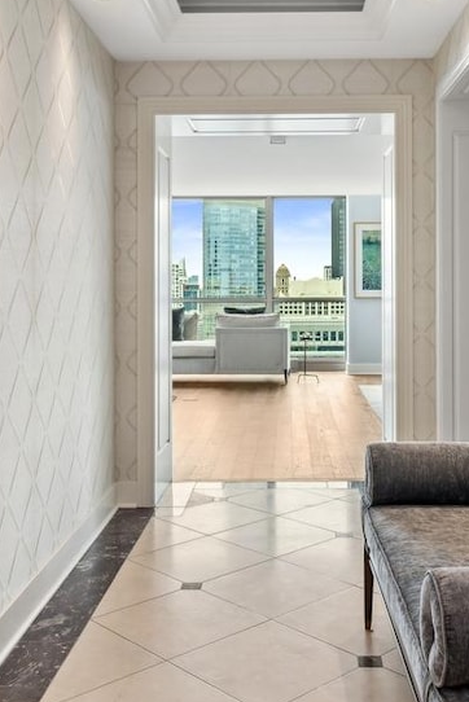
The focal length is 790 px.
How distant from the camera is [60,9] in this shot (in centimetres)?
336

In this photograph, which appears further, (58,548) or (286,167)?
(286,167)

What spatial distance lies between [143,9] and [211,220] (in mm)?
7974

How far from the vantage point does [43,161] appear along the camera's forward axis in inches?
126

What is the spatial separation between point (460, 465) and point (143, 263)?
98.0 inches

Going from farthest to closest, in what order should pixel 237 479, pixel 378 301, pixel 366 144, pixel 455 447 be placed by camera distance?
pixel 378 301
pixel 366 144
pixel 237 479
pixel 455 447

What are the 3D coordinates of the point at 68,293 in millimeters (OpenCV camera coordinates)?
(-752, -268, 3621)

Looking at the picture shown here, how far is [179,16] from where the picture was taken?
400cm

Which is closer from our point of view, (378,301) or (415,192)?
(415,192)

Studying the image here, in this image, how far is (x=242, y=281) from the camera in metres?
11.6

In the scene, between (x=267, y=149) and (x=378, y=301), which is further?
(x=378, y=301)

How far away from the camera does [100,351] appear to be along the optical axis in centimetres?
429

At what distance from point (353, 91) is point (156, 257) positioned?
152cm

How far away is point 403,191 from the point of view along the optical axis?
4474 mm

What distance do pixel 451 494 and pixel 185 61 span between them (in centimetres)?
297

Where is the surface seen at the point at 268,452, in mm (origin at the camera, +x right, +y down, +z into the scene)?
(264, 748, 6041)

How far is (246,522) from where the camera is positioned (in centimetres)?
432

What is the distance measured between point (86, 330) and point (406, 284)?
186 centimetres

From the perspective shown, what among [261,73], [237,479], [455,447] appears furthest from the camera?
[237,479]

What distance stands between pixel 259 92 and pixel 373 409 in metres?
4.22

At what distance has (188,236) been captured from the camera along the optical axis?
11.6 metres

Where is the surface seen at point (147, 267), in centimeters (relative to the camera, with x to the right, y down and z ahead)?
(-51, -49, 461)

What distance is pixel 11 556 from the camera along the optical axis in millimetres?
2976
